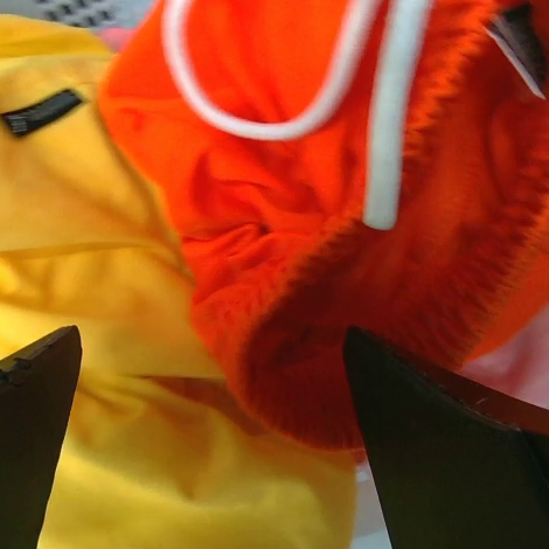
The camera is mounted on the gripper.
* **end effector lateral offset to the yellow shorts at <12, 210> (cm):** 7.5 to the left
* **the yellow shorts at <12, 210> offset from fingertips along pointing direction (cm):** 4.8
